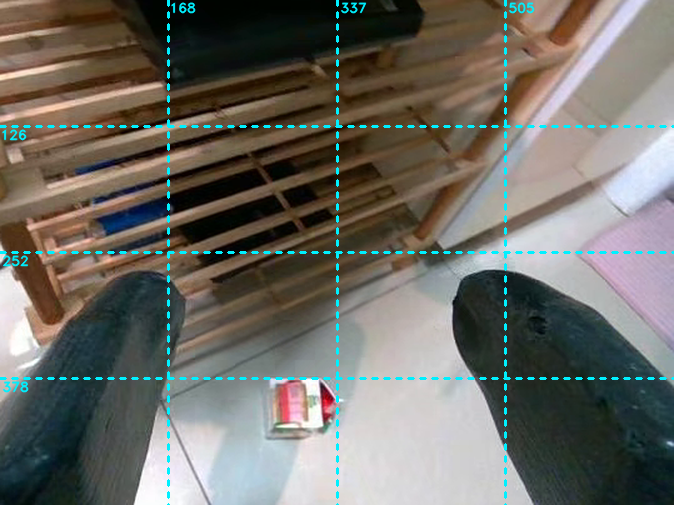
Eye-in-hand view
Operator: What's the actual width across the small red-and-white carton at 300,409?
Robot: 10.5 cm
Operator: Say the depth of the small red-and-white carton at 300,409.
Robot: 69.3 cm
